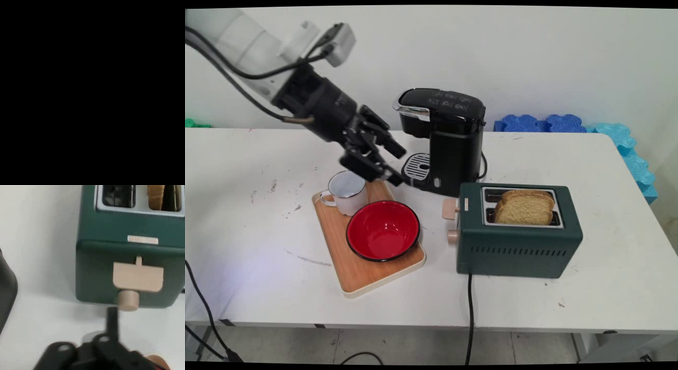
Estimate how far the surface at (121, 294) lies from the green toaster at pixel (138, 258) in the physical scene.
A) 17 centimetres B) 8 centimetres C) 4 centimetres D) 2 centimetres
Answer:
B
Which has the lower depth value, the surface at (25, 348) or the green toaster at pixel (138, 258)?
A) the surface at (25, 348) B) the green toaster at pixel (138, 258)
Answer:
B
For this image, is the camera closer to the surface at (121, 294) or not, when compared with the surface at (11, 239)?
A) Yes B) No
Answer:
A
